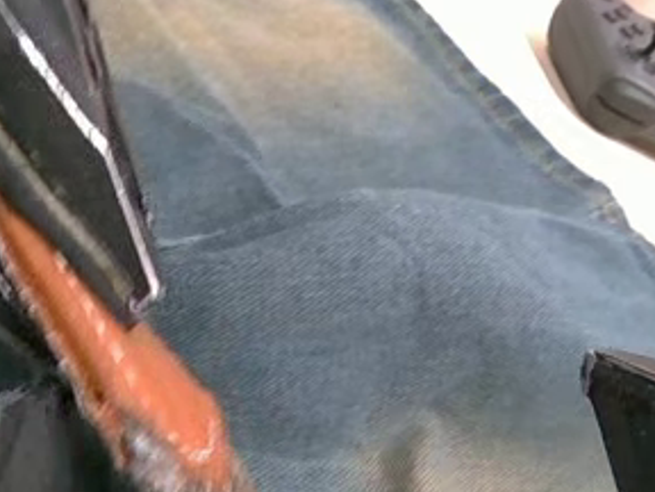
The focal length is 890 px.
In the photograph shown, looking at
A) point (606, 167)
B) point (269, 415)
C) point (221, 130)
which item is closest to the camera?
point (269, 415)

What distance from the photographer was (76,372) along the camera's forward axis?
0.097 m

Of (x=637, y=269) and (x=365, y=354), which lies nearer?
(x=365, y=354)

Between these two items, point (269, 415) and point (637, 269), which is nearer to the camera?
point (269, 415)

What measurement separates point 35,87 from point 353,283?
13.2 centimetres

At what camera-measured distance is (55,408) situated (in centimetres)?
9.1

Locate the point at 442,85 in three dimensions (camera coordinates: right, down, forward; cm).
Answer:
(4.8, -6.7, 38.6)

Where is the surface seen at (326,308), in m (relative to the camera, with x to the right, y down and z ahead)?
(0.000, 0.015, 0.214)

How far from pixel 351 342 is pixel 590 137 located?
0.275 meters

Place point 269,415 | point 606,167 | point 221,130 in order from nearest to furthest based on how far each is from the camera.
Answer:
point 269,415 < point 221,130 < point 606,167

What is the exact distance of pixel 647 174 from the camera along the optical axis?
45.1cm

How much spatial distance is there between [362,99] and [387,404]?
0.158 metres

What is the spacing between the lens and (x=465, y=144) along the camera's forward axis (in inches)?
14.08

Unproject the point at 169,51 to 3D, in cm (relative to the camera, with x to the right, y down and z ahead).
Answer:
(-5.1, -6.2, 28.8)

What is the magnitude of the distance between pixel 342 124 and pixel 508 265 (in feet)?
0.285

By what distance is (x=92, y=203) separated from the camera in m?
0.102

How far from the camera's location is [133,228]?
104mm

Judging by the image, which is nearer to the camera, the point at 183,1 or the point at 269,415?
the point at 269,415

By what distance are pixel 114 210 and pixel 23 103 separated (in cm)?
1.5

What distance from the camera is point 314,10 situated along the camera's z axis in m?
0.370

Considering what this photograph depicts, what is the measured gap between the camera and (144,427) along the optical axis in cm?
9.7

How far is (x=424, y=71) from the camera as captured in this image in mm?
387

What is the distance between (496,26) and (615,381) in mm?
415
